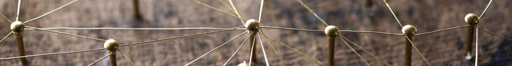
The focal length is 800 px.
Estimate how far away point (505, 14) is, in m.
0.181
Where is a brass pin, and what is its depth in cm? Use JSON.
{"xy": [470, 33], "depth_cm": 15.2}
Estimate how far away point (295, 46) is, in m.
0.176
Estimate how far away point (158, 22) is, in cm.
18.6
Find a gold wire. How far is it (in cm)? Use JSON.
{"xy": [132, 29], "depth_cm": 15.3}
